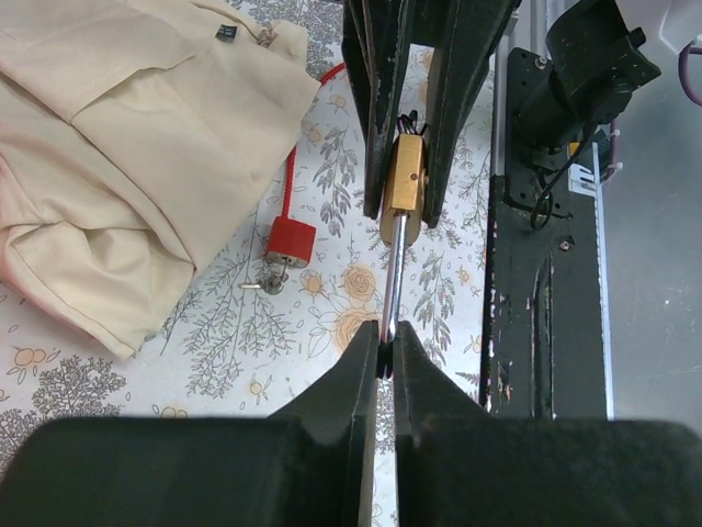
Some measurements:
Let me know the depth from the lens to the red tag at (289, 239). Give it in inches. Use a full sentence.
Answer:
The range from the camera to the red tag at (289, 239) is 14.4 in.
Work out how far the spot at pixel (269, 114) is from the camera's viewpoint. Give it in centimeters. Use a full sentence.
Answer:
Seen from the camera, the spot at pixel (269, 114) lies at a depth of 38.1 cm.
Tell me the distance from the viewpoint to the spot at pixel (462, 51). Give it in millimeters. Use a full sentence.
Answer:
From the lens, the spot at pixel (462, 51) is about 134 mm away.
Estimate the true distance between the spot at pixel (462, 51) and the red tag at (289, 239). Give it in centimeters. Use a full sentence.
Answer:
A straight line from the spot at pixel (462, 51) to the red tag at (289, 239) would be 25.0 cm long.
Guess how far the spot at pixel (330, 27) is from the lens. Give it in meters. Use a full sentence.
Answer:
From the lens, the spot at pixel (330, 27) is about 0.471 m away.
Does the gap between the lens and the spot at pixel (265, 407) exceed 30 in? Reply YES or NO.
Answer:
NO
